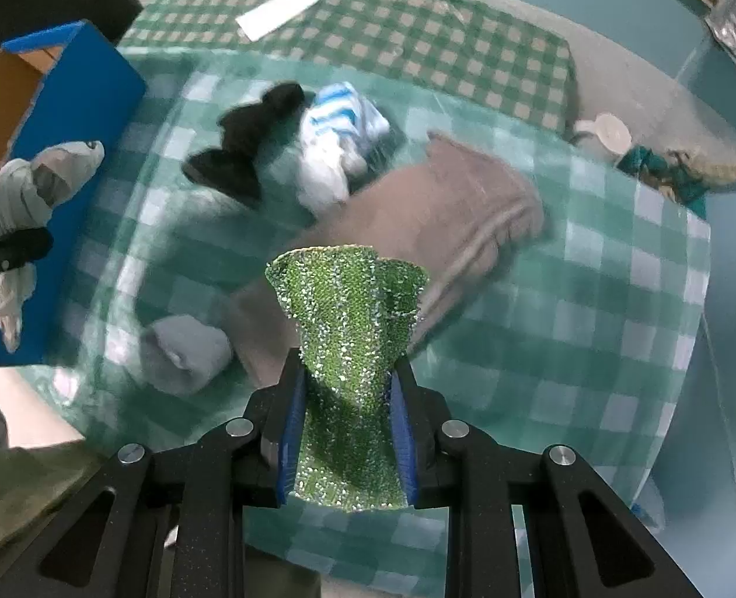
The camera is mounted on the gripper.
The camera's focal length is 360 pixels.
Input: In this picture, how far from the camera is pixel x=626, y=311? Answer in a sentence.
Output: Pixel x=626, y=311 is at a depth of 23.1 cm.
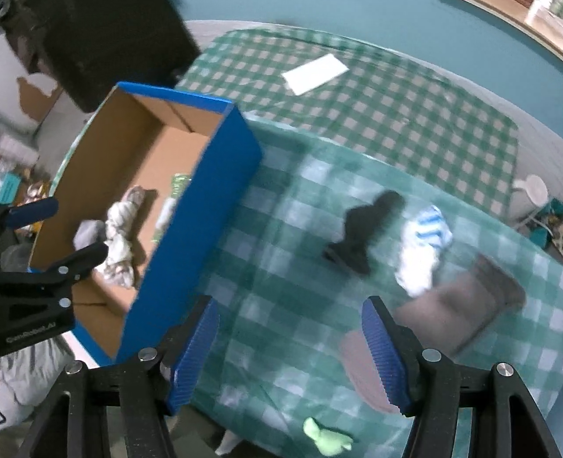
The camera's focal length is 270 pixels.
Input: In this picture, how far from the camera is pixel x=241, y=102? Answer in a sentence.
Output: Pixel x=241, y=102 is at a depth of 79.0 cm.
